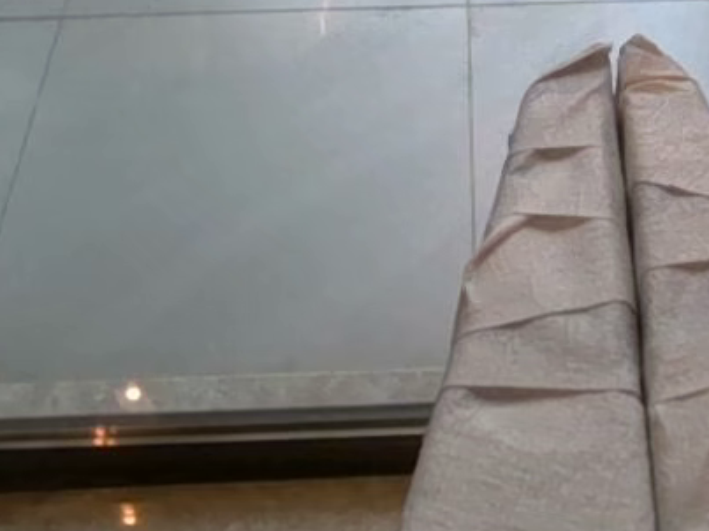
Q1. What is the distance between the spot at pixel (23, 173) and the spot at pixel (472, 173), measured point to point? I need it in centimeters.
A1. About 55.3 centimeters.

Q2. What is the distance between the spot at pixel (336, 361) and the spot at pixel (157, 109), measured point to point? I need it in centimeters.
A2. About 43.2 centimeters.

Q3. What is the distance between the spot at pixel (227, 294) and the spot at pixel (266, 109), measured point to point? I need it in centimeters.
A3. About 26.6 centimeters.

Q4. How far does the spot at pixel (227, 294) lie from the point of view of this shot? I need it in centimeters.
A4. About 135.8 centimeters.

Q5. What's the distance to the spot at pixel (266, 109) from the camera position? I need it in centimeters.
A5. About 148.5 centimeters.

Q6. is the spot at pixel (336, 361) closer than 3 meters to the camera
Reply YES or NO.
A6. YES.

